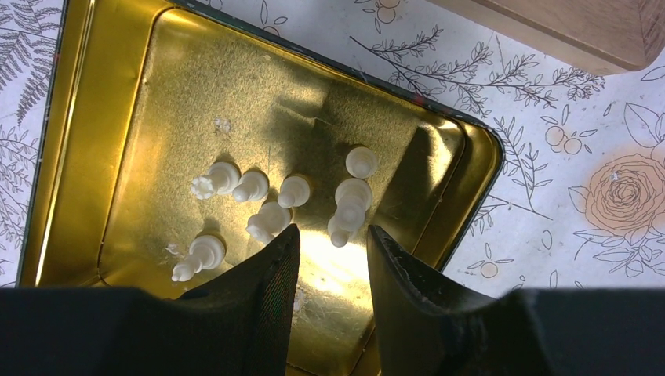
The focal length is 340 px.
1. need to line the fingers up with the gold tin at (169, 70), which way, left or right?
left
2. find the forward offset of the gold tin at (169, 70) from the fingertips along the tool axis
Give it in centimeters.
Estimated 7.9 cm.
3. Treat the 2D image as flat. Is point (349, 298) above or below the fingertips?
Point (349, 298) appears below the fingertips in the 2D image.
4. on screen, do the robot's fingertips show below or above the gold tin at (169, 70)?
In the picture, the robot's fingertips are below the gold tin at (169, 70).
